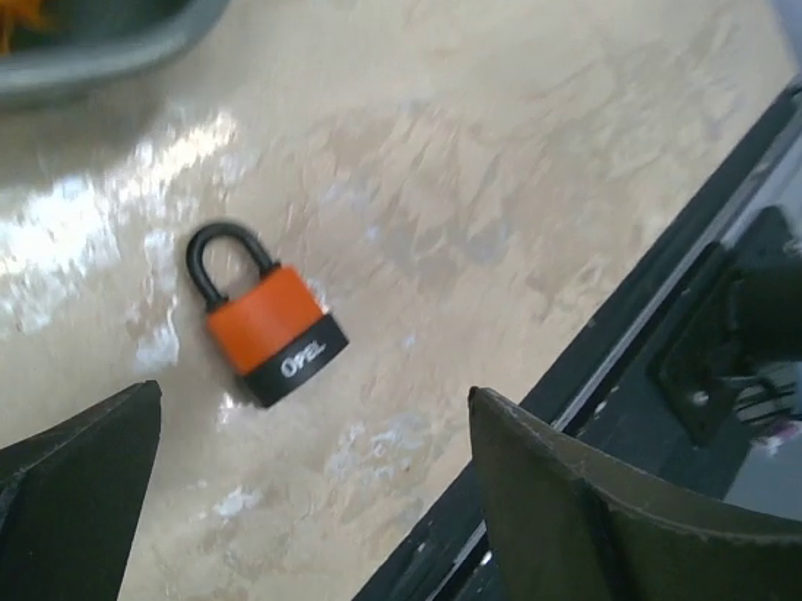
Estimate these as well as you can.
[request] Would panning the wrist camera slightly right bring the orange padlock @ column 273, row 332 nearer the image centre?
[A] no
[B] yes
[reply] A
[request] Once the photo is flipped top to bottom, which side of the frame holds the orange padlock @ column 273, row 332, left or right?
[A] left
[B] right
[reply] A
